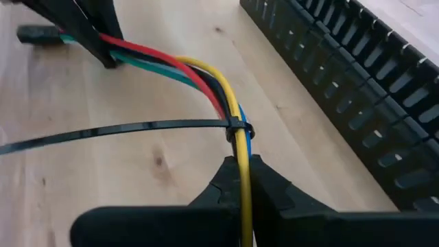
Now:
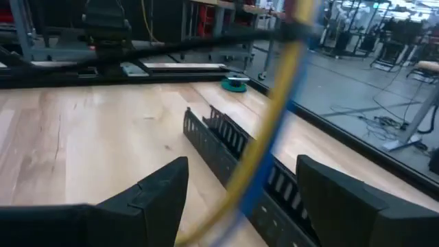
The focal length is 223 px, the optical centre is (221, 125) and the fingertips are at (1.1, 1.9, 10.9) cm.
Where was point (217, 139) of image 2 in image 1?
[311, 15]
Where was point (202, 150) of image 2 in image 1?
[273, 33]
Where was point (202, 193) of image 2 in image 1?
[278, 105]
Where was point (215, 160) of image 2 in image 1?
[297, 51]
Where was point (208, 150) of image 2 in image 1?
[286, 34]
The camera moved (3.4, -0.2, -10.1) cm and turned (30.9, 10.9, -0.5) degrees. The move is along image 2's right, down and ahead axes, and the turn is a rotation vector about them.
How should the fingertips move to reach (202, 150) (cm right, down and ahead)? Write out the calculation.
In image 1: (273, 33)
Lens distortion: small
Without the rotation = (273, 33) rotated by (-30.9, -10.9, 0.5) degrees = (227, 159)
Parallax in x = 227 − 202 = 25 px
Pixels from centre = 227 − 221 = 6 px
Depth = (focal length × move right − pixels from centre × move ahead) / parallax = (223 × 3.4 − 6 × (-10.1)) / 25 = (758.2 − (-60.6)) / 25 = 818.8 / 25 = 32.8 cm
Right of the camera = (x − centre x) × depth / focal length = (202 − 221) × 32.8 / 223 = -2.8 cm
Down from the camera = (y − centre y) × depth / focal length = (150 − 125) × 32.8 / 223 = 3.7 cm
Offset = (right, down, depth) − fingertips = (-2.8, 3.7, 32.8) − (1.1, 1.9, 10.9) = (-3.9, 1.8, 21.9) cm
If I closed now, would that point be between the fingertips? no
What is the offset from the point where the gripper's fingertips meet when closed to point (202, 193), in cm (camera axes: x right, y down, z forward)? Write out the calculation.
In image 1: (278, 105)
Lens distortion: small
Without the rotation = (278, 105) rotated by (-30.9, -10.9, 0.5) degrees = (237, 232)
Parallax in y = 232 − 193 = 39 px
Pixels from centre = 232 − 125 = 107 px
Depth = (focal length × move down − pixels from centre × move ahead) / parallax = (223 × (-0.2) − 107 × (-10.1)) / 39 = (-44.6 − (-1080.7)) / 39 = 1036.1 / 39 = 26.6 cm
Right of the camera = (x − centre x) × depth / focal length = (202 − 221) × 26.6 / 223 = -2.3 cm
Down from the camera = (y − centre y) × depth / focal length = (193 − 125) × 26.6 / 223 = 8.1 cm
Offset = (right, down, depth) − fingertips = (-2.3, 8.1, 26.6) − (1.1, 1.9, 10.9) = (-3.4, 6.2, 15.7) cm
If I closed now, would that point be between the fingertips? no
